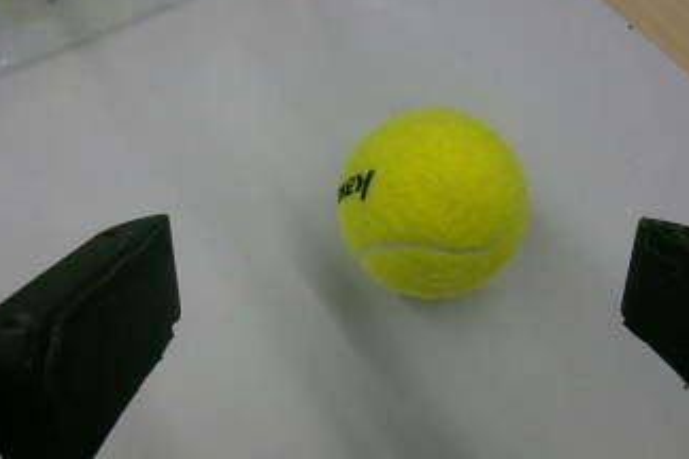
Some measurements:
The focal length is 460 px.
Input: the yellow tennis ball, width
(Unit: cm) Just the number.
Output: 5.9
